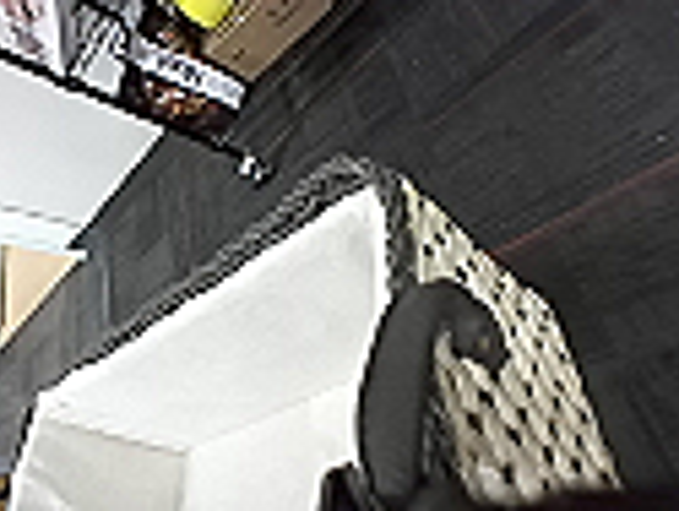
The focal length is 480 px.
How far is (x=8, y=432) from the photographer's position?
93.01 inches

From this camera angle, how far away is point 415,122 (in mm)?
1062

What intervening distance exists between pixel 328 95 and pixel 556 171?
63.6cm

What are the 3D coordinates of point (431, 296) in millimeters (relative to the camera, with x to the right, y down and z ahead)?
(27, 12, 144)

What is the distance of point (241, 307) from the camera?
0.925 ft

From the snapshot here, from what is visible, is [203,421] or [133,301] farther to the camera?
[133,301]

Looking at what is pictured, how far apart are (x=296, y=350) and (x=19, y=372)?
2.79m

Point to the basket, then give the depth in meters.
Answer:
(263,339), 0.303 meters

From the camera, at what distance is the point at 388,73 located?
3.751 feet

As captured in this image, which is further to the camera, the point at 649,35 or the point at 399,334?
the point at 649,35

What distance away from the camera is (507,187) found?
900 millimetres

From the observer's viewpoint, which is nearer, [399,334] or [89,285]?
[399,334]

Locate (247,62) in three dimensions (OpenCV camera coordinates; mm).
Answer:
(-212, -442, 1073)

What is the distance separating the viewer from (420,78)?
107.6cm

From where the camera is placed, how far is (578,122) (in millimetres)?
845

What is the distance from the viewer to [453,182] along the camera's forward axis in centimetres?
97.5

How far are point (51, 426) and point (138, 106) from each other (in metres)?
0.85

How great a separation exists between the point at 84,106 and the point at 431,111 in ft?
3.69
